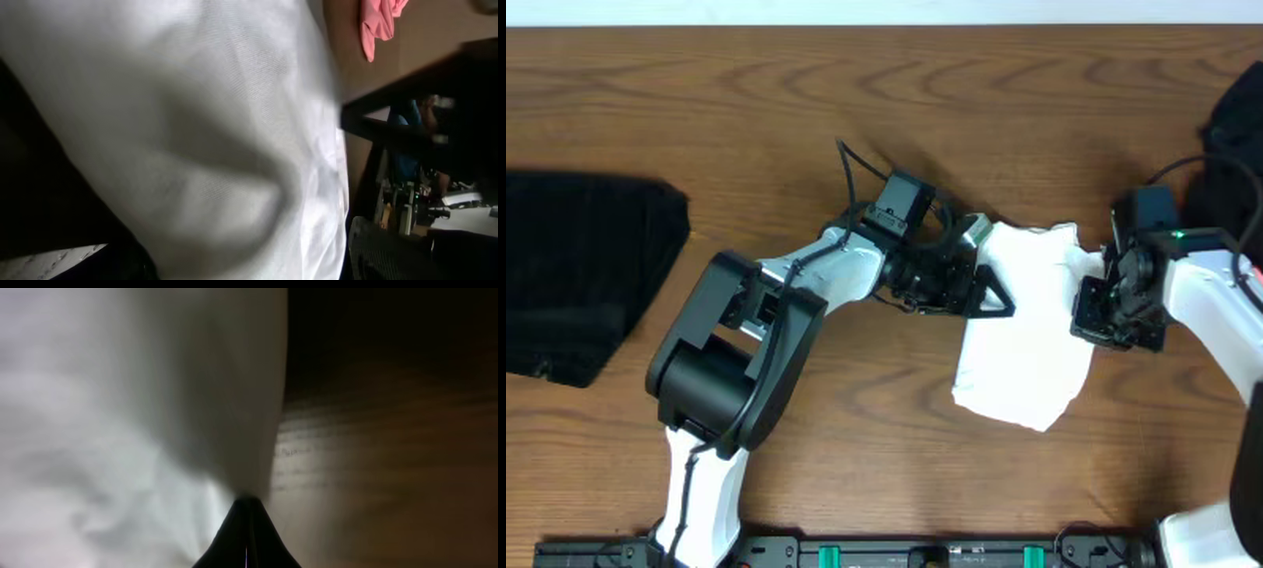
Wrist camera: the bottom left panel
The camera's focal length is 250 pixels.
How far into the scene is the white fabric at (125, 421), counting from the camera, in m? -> Roughly 0.118 meters
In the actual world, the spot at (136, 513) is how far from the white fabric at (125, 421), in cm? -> Roughly 6.0 centimeters
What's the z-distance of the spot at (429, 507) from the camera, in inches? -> Roughly 4.8 inches
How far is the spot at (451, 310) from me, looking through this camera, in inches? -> Roughly 3.3 inches
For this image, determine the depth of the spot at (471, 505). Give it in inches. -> Roughly 4.6 inches
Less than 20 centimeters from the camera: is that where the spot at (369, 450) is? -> Yes
